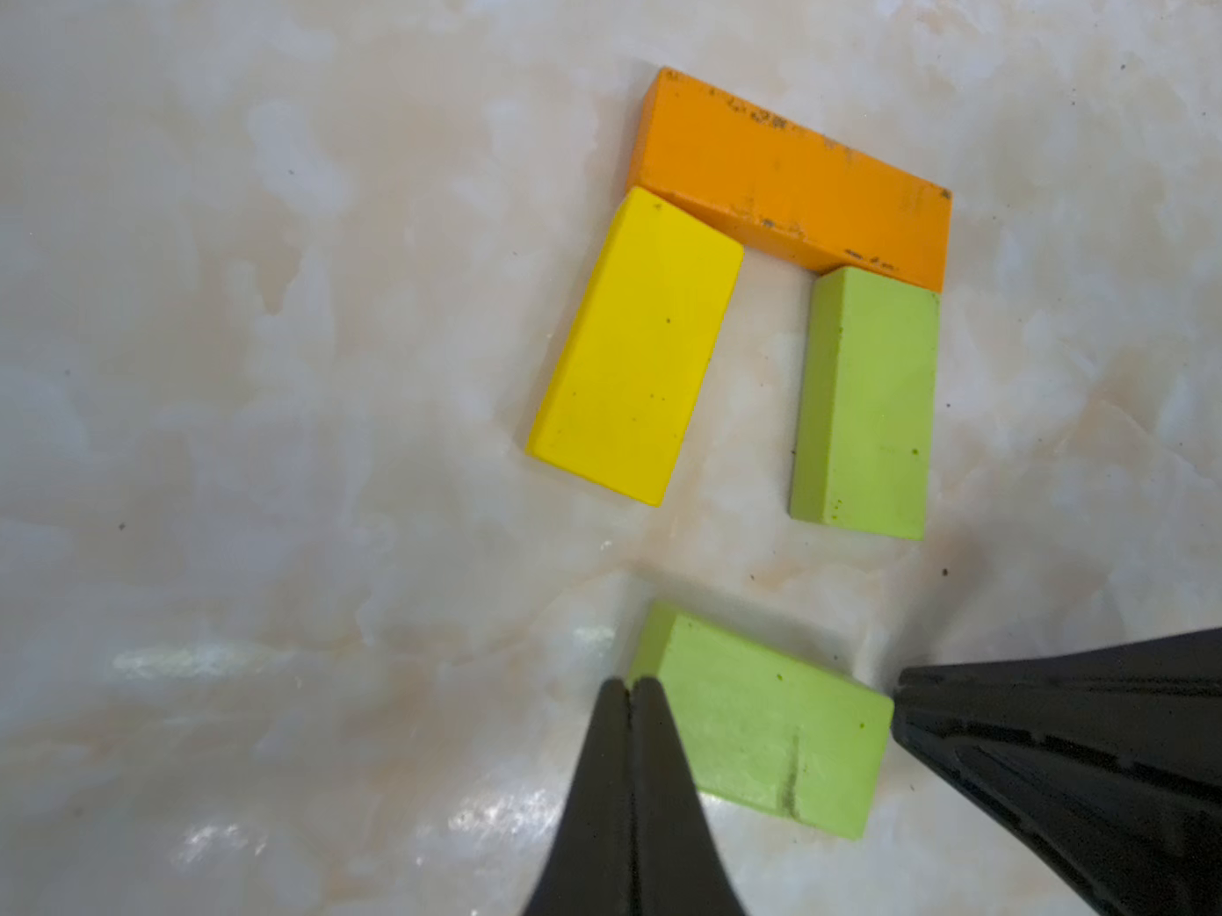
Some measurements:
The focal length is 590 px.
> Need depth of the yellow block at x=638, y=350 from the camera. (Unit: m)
0.126 m
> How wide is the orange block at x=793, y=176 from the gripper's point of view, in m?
0.030 m
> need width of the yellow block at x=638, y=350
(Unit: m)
0.031 m
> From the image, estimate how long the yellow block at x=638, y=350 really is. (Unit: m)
0.060 m
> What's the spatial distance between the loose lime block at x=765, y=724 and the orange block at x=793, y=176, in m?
0.117 m
